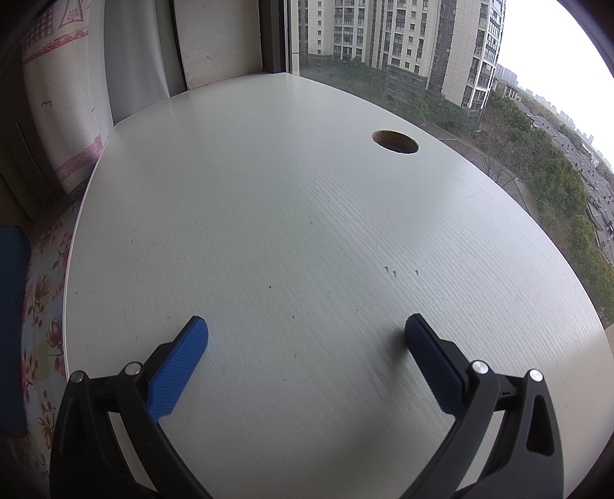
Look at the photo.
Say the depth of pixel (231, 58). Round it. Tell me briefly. The depth is 41 cm.
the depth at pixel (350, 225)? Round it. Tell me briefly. Its depth is about 16 cm.
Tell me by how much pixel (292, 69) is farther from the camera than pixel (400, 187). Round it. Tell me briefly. 29 cm behind.
